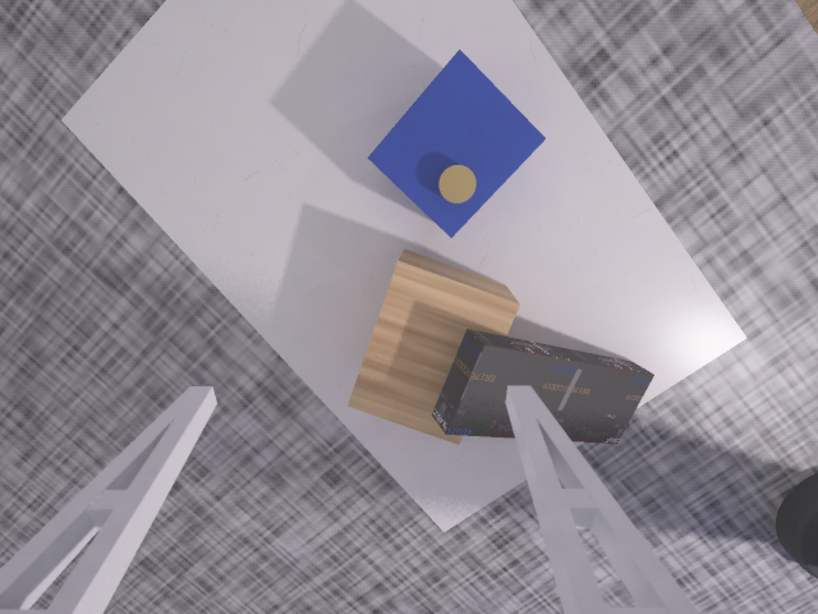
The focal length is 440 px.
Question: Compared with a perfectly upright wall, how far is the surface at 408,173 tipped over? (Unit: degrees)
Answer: 90

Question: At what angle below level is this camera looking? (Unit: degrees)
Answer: 75

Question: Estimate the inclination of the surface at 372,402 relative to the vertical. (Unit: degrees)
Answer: 90

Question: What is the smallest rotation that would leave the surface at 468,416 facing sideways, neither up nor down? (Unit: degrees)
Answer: 63

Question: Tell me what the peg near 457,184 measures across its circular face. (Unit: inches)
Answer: 0.7

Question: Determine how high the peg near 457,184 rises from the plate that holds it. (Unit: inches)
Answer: 0.4

